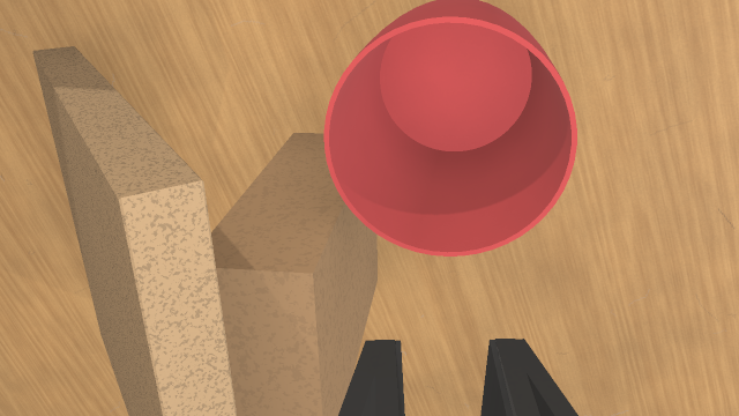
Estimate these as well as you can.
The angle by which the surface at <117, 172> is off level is 90°.
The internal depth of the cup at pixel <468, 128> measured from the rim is 8.5 cm.
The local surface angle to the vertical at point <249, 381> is 90°.
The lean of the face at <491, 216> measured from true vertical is 1°.
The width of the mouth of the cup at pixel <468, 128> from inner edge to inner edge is 7.3 cm.
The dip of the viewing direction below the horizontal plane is 64°.
